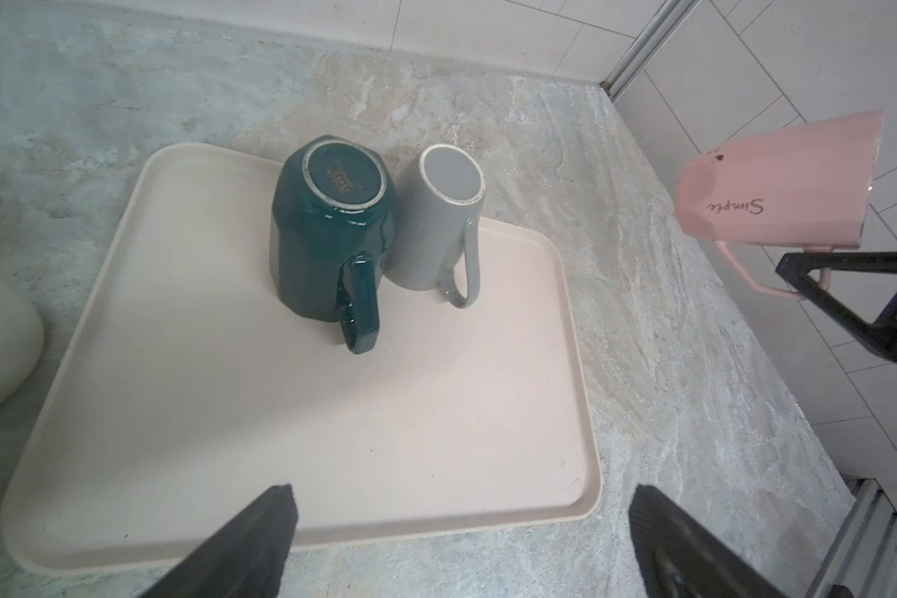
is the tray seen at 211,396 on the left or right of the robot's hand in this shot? left
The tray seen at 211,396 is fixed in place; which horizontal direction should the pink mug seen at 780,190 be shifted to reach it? left
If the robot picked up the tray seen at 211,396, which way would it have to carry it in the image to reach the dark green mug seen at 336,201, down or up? up
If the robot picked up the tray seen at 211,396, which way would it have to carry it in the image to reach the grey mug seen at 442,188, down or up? up
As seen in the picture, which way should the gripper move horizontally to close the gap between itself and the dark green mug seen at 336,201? left
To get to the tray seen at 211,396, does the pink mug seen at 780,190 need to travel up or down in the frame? down
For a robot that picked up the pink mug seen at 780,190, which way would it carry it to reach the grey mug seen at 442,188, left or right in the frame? left
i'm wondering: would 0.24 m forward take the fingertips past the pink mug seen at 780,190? yep
